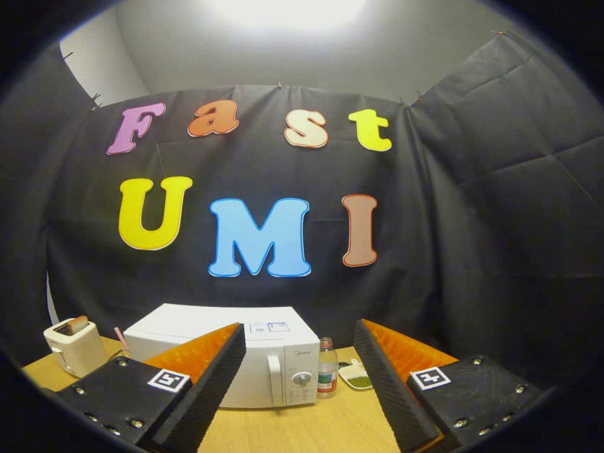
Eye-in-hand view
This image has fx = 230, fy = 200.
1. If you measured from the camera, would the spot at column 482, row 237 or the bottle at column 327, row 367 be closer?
bottle at column 327, row 367
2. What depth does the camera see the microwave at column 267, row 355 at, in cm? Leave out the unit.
35.1
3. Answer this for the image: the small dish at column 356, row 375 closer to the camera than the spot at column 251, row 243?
Yes
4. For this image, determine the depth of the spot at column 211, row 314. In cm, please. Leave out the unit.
49.0
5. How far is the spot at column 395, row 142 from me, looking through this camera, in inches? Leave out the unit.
35.8
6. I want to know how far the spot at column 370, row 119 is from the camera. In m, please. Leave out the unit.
0.919
